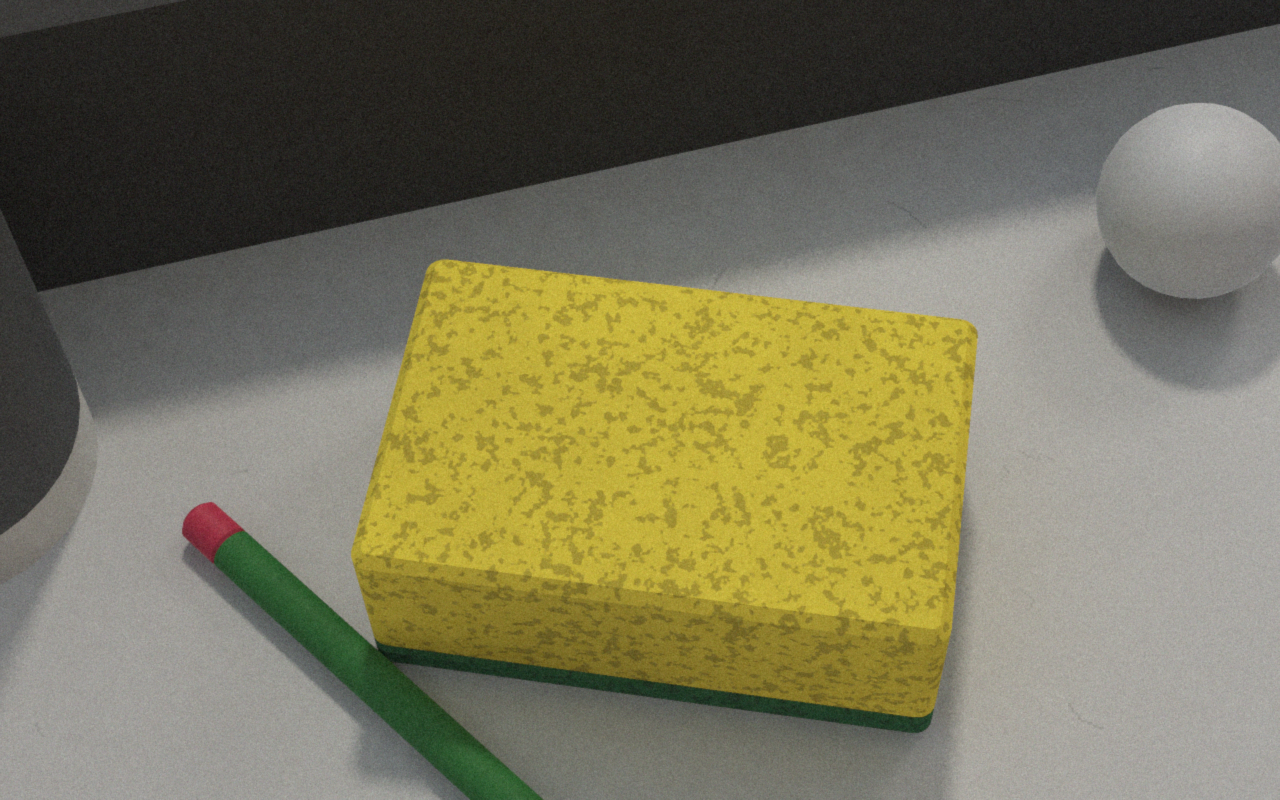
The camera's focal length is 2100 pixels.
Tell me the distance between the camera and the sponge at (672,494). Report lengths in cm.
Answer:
37.2
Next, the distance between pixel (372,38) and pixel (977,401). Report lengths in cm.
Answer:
14.2
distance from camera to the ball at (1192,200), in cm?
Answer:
41.0
